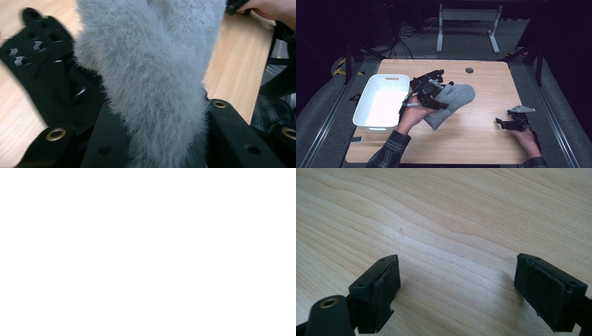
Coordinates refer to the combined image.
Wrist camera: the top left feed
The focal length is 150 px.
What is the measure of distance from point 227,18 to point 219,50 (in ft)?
0.328

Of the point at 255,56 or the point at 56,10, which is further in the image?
the point at 255,56

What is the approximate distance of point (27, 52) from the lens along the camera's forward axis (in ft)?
0.693

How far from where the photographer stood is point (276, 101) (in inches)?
16.81

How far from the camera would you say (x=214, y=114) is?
71mm

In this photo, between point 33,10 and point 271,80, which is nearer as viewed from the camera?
point 33,10

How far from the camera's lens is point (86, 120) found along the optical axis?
19.8 cm

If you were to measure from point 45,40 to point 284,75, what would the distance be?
57.8cm

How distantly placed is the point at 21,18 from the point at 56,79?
4.49 inches

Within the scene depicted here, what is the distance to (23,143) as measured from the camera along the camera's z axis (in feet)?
0.619

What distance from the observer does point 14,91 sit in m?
0.205

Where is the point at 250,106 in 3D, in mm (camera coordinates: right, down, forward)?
(194, 41, 283)

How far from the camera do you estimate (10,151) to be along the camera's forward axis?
0.600 feet

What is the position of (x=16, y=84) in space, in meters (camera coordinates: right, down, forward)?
(-0.182, 0.000, 0.208)

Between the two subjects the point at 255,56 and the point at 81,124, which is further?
the point at 255,56

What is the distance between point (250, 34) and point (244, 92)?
0.152 meters

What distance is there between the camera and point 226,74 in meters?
0.295

